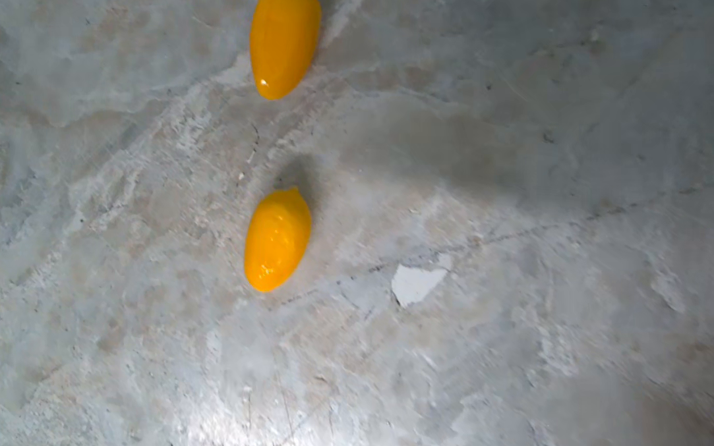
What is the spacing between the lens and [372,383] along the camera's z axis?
18.1cm

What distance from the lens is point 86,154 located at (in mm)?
182

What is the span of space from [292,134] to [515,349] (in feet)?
0.374

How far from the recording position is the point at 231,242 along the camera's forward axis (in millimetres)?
181

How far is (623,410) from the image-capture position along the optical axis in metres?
0.175

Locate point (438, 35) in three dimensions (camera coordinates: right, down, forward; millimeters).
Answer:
(28, -63, 169)

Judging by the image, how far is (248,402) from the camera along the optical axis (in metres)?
0.186

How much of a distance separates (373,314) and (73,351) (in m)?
0.141

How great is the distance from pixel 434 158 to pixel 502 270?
46 mm

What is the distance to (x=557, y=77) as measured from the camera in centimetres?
16.7

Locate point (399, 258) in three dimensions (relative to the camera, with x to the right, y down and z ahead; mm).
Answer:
(15, 13, 176)

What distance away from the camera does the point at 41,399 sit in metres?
0.194

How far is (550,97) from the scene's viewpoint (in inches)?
6.62

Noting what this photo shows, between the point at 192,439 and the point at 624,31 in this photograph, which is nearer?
the point at 624,31

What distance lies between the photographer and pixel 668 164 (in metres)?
0.168

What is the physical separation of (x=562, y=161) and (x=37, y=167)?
216 mm

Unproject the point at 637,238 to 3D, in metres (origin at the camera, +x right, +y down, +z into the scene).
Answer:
(0.096, 0.006, 0.170)

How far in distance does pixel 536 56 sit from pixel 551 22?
0.011 meters

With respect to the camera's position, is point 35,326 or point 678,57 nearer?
point 678,57

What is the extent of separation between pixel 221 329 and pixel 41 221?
0.097 m
